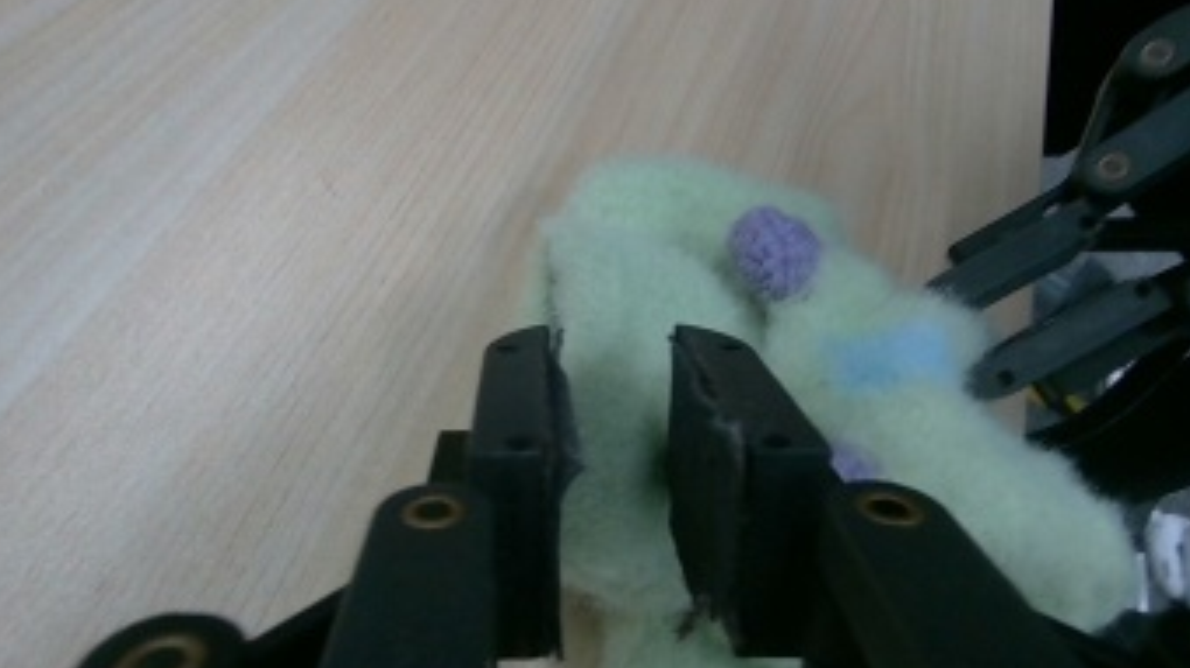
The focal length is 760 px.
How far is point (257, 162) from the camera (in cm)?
14.8
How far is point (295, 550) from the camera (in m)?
0.121
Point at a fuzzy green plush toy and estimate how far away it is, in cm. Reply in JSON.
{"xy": [684, 243], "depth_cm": 12.9}
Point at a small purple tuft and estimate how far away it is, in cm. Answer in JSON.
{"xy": [771, 239], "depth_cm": 11.6}
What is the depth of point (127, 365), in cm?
12.4
